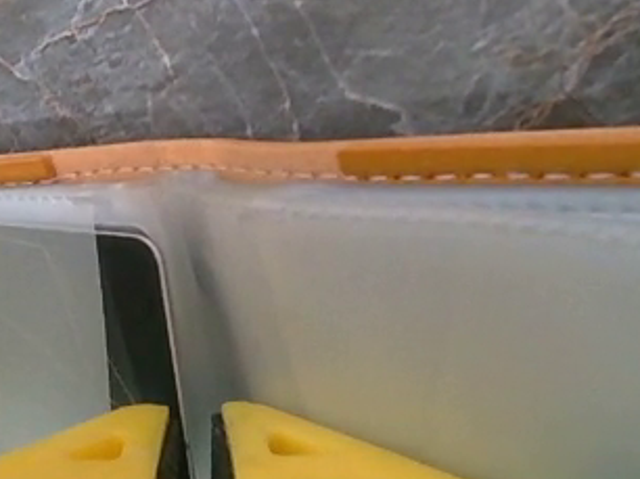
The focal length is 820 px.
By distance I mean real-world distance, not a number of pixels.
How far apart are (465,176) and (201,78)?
0.031 meters

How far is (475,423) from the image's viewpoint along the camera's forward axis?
0.082m

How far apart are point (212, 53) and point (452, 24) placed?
27 mm

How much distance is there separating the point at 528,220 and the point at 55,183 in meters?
0.059

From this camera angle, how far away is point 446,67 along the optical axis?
3.07 inches

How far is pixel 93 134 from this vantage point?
0.327 ft

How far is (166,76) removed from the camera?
9.2cm

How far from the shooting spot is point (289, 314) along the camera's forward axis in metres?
0.089

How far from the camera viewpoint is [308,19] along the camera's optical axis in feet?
0.269

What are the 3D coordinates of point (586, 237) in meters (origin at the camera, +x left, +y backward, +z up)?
(-0.022, -0.072, 0.000)

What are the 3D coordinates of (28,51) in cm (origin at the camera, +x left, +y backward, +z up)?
(3.8, -10.0, 2.4)

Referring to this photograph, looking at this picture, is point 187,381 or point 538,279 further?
point 187,381

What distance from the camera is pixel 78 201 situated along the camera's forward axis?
3.83 inches

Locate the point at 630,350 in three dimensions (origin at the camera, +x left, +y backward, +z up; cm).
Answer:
(-2.5, -7.3, -0.9)

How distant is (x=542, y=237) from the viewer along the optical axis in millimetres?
73

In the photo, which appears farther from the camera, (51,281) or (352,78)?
(51,281)

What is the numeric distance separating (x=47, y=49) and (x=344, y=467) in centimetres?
6.1

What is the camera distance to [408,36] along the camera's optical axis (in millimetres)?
78

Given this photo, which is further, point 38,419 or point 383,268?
point 38,419

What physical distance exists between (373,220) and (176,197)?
2.4 cm
